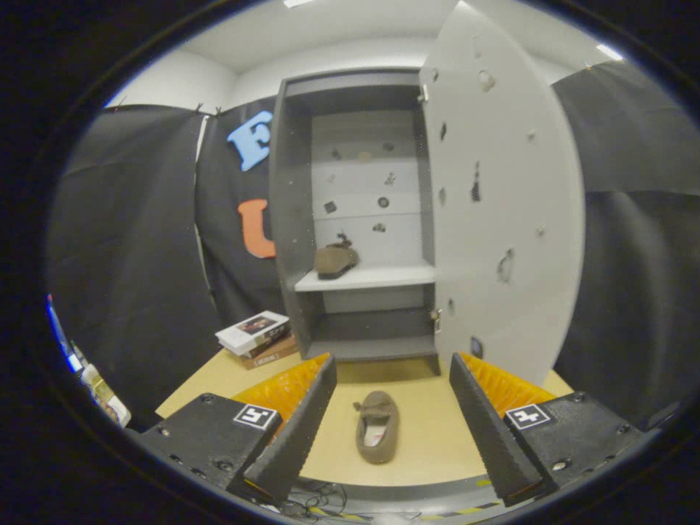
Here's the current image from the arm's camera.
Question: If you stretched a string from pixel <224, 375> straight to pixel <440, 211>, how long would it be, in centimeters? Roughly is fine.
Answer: 86 centimeters

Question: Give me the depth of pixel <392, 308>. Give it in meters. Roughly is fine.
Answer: 0.79 meters

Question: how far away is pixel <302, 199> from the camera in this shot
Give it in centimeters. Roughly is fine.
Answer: 67 centimeters

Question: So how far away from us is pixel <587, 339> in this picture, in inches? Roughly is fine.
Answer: 26 inches

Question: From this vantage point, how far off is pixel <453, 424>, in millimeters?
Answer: 365 millimeters

